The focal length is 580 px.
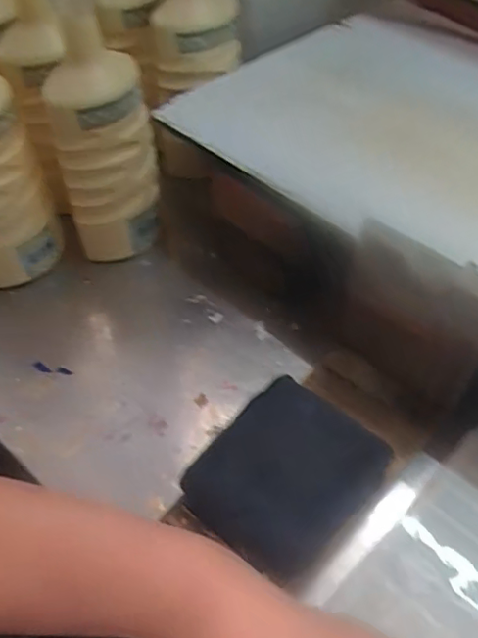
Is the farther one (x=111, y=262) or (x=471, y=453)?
(x=111, y=262)

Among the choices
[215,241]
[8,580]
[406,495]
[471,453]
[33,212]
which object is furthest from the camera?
[215,241]

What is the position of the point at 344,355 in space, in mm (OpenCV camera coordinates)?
(95, 34, 517)

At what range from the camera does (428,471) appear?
1.516ft

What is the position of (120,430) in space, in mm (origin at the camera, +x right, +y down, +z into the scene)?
(-101, 97, 493)

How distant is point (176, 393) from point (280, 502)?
16.0 centimetres

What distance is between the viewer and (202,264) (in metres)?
0.652

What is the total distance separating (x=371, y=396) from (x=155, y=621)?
29.3cm

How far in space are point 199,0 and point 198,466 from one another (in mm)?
424

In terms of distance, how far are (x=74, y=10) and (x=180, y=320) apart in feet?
0.882

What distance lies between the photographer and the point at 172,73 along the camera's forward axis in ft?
1.987

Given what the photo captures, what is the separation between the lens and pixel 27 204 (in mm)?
552

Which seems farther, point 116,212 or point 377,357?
point 116,212

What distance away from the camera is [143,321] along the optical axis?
0.584 m

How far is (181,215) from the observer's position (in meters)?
0.630

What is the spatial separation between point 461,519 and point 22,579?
1.075 feet

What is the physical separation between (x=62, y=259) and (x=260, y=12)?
1.059ft

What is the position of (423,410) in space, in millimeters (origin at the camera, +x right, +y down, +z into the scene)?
(156, 77, 477)

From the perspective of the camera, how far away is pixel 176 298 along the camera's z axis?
1.956ft

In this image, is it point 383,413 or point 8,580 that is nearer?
point 8,580

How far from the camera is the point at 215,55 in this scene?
0.603 m

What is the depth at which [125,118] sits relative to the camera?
530 millimetres

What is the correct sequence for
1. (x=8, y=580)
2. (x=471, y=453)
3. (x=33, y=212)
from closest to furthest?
(x=8, y=580)
(x=471, y=453)
(x=33, y=212)
